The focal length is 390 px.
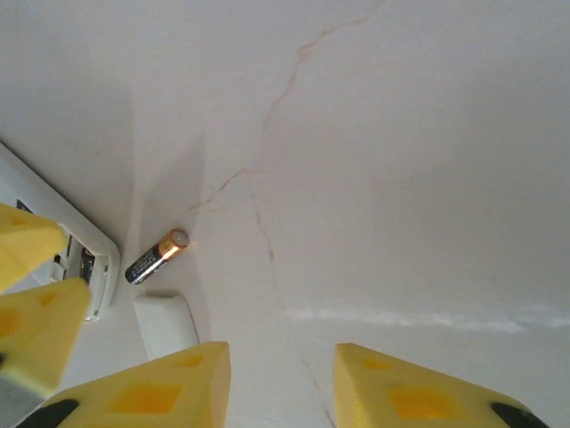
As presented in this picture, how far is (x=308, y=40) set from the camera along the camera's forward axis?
0.422 feet

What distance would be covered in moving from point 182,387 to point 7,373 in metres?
0.078

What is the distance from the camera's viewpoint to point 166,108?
16.5 centimetres

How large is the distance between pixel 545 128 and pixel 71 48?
20.0cm

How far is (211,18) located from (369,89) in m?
0.067

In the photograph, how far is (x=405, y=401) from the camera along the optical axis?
2.78 inches

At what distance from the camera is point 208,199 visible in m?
0.165

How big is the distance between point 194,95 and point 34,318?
100 mm

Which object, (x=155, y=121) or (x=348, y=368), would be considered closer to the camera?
(x=348, y=368)

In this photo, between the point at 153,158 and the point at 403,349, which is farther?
the point at 153,158

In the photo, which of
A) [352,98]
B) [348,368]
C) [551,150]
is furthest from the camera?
[352,98]

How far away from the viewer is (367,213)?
0.132 meters

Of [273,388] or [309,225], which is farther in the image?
[273,388]

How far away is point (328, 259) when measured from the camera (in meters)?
0.144

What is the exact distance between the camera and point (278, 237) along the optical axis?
0.499ft

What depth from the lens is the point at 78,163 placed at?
20.3 cm

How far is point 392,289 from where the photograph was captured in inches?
5.27

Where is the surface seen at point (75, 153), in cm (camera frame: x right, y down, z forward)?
(-11.2, -3.2, 20.3)

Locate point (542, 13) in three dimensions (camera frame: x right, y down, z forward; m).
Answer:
(0.064, -0.050, 0.098)

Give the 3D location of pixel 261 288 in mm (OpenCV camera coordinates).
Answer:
(-10, 31, 162)

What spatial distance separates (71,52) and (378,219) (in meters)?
0.167

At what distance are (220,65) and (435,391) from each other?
0.423 feet

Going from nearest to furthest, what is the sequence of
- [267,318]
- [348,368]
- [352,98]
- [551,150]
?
[348,368]
[551,150]
[352,98]
[267,318]
